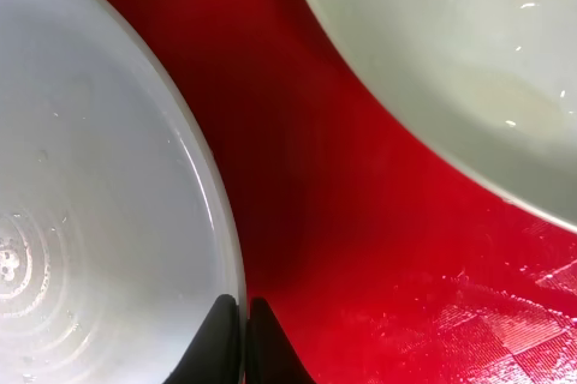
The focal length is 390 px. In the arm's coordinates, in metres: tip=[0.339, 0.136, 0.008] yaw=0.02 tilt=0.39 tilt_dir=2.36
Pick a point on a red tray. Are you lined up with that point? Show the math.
Red tray: pixel (434, 293)
Spot straight below the gripper: (255, 287)
Gap right in the picture: about 0.046 m
Gap up in the picture: about 0.005 m
Picture right, in the arm's axes = (cos(yaw), sin(yaw)) = (cos(0.02), sin(0.02)) = (1.000, 0.020)
Picture up, in the arm's axes = (-sin(yaw), cos(yaw)) = (-0.020, 1.000)
Move = gap right * picture right + gap up * picture up = 0.046 * (1.000, 0.020) + 0.005 * (-0.020, 1.000) = (0.046, 0.006) m
Goal = tip + move = (0.339, 0.136) + (0.046, 0.006) = (0.385, 0.142) m
Distance to move = sqrt(0.046^2 + 0.006^2) = 0.046 m
Lined up (within 0.02 m)? 0.046 >= 0.02, so no
